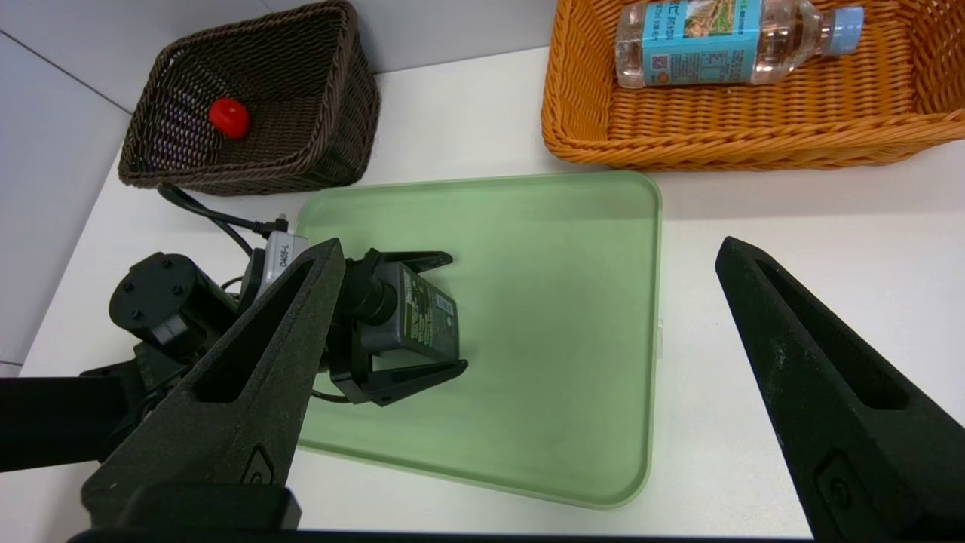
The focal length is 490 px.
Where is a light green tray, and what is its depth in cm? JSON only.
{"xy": [531, 428], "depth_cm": 38.3}
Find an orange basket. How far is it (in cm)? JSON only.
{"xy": [865, 106], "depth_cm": 36.7}
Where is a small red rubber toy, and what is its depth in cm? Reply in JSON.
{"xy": [229, 119], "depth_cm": 60.5}
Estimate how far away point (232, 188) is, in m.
0.565
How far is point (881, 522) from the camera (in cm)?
6.4
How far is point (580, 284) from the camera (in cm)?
41.0
